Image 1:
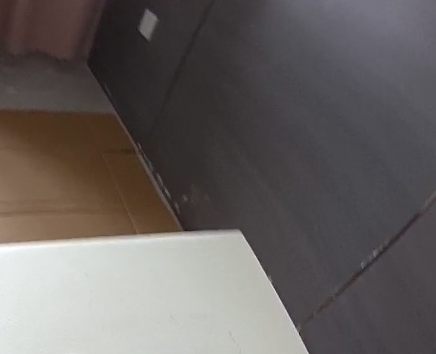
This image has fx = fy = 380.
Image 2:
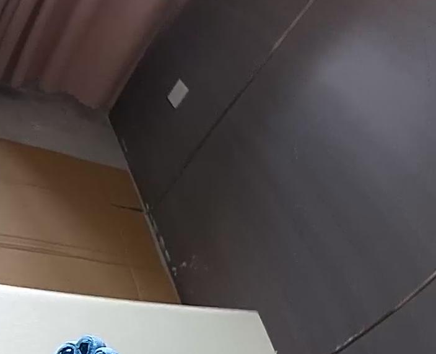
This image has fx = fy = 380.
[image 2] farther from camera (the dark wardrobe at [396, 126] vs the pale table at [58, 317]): The dark wardrobe.
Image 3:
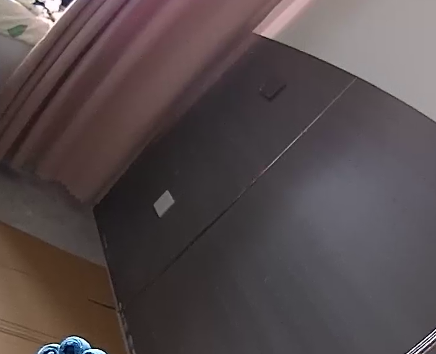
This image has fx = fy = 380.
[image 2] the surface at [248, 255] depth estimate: 938 millimeters.
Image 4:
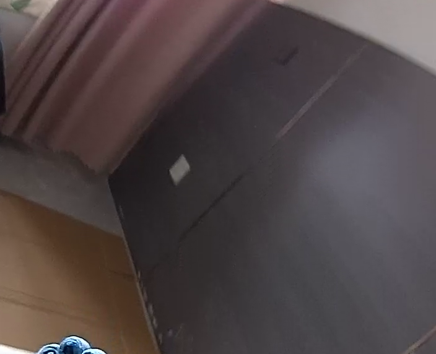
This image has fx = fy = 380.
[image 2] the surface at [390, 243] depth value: 693 millimeters.
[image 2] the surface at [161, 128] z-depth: 1379 millimeters.
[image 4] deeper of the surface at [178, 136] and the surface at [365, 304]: The surface at [178, 136].
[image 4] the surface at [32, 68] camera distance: 1297 millimeters.
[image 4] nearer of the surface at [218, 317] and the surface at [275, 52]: The surface at [218, 317].
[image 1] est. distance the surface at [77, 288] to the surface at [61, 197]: 734 millimeters.
